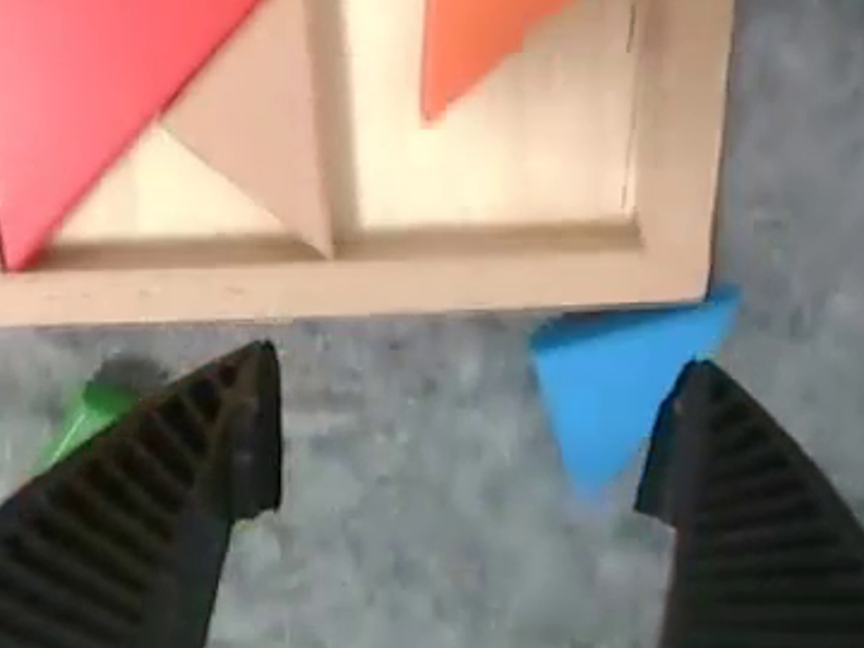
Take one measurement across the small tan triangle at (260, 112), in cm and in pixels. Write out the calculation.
True size ≈ 2.4 cm
Edges: (163, 121), (316, 107)
Apparent size = √((316 - 163)² + (121 - 107)²) = 154 px
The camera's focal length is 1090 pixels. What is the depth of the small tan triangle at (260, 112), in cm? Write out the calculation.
Distance = focal length · true size / apparent size = 1090 · 2.4 / 154 = 17.0 cm
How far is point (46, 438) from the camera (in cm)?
20.1
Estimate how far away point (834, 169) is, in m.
0.18
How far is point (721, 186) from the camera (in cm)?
17.9
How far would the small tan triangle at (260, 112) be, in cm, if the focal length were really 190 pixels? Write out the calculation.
Distance = focal length · true size / apparent size = 190 · 2.4 / 154 = 3.0 cm
